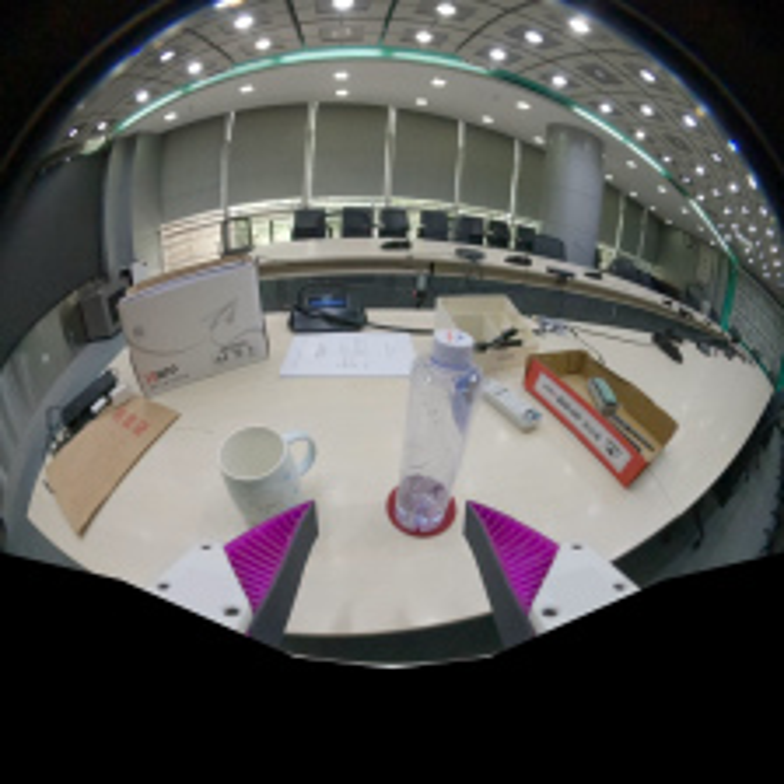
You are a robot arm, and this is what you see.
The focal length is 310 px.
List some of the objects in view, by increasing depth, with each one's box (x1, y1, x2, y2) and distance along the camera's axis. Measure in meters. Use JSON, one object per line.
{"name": "white mug", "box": [217, 427, 315, 525], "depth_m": 0.352}
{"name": "white cardboard box", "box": [119, 259, 270, 396], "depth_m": 0.505}
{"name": "red cardboard box", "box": [525, 350, 679, 486], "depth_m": 0.526}
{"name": "white remote control", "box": [483, 378, 542, 430], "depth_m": 0.551}
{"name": "white paper sheet", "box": [280, 332, 416, 378], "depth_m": 0.682}
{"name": "beige storage box", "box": [434, 294, 539, 374], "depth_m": 0.701}
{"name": "black desk phone", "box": [290, 284, 368, 332], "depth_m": 0.785}
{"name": "black office chair", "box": [532, 234, 567, 262], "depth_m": 3.022}
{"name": "black office chair", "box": [606, 256, 654, 290], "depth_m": 3.068}
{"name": "black office chair", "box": [290, 210, 332, 242], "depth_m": 3.825}
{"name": "black office chair", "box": [343, 206, 374, 238], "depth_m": 4.129}
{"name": "black office chair", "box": [378, 206, 410, 238], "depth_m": 4.453}
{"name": "black office chair", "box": [416, 210, 448, 242], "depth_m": 4.575}
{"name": "black office chair", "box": [455, 217, 483, 245], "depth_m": 4.748}
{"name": "black office chair", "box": [486, 220, 511, 248], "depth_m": 5.065}
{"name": "black office chair", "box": [514, 224, 536, 252], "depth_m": 5.376}

